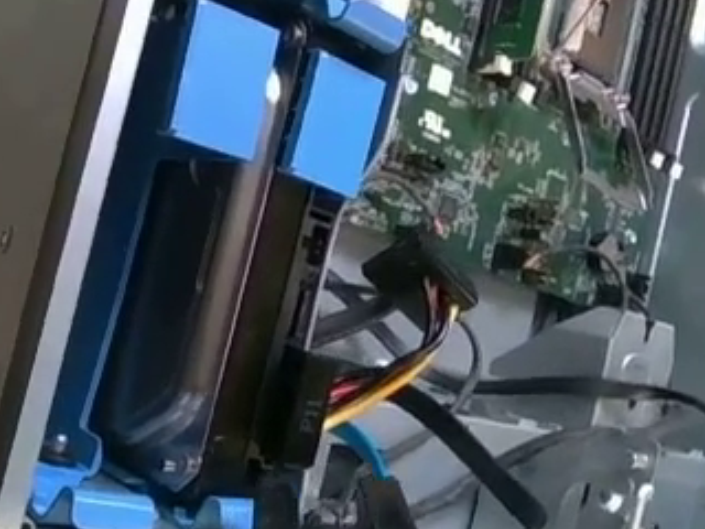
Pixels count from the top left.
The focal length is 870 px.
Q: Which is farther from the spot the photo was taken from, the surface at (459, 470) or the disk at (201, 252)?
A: surface at (459, 470)
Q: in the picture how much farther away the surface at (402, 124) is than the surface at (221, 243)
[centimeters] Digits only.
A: 20.3
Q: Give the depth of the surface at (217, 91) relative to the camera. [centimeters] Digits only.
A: 16.0
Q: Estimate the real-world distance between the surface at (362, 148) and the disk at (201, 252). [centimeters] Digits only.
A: 4.1
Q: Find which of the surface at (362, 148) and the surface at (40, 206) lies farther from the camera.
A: surface at (362, 148)
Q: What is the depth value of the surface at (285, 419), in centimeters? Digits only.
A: 17.6
